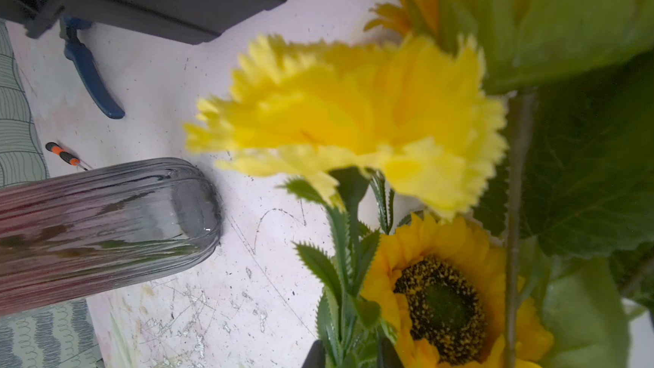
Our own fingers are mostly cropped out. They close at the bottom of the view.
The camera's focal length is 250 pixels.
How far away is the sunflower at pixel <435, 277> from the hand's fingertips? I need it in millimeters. 55 millimeters
